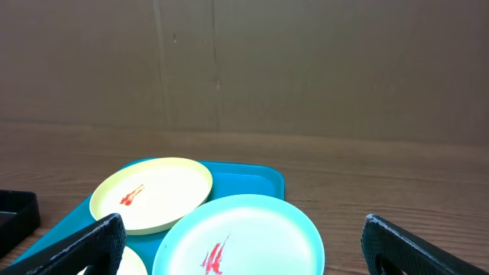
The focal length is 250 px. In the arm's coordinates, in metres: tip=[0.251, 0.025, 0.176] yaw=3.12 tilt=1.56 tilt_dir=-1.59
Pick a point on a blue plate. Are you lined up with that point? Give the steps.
Blue plate: pixel (244, 228)
Spot straight below the gripper: below the image
Error right in the image ≈ -0.001 m
Error up in the image ≈ 0.175 m
Image right, in the arm's axes = (cos(yaw), sin(yaw)) = (cos(3.12), sin(3.12)) = (-1.000, 0.022)
Image up, in the arm's axes = (-sin(yaw), cos(yaw)) = (-0.022, -1.000)
Move = error right · image right + error up · image up = -0.001 · (-1.000, 0.022) + 0.175 · (-0.022, -1.000) = (-0.003, -0.175) m
Goal = tip + move = (0.251, 0.025) + (-0.003, -0.175) = (0.248, -0.150) m
Distance to move = √((-0.003)² + (-0.175)²) = 0.175 m
Lined up (within 0.02 m)? 0.175 ≥ 0.02, so no
